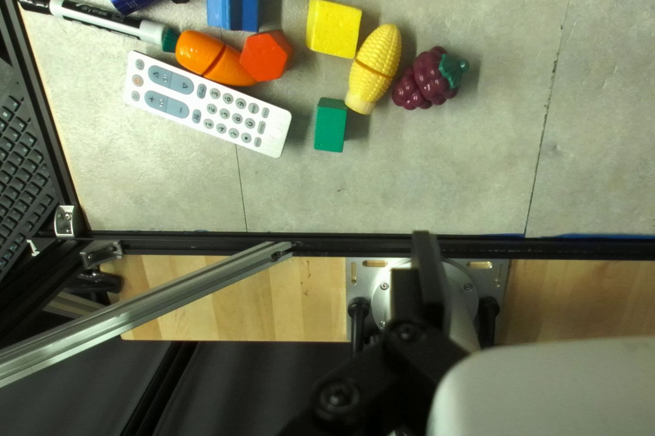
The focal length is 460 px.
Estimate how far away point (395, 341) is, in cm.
10.4
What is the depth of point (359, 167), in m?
0.475
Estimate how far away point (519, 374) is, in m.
0.076
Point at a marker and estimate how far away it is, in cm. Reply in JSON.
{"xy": [143, 30], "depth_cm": 39.6}
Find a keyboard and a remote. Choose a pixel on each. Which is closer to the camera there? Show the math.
Keyboard: at (5, 190), depth ≈ 52.9 cm
Remote: at (172, 93), depth ≈ 41.7 cm
Depths: 41.7 < 52.9
Closer to the camera: remote
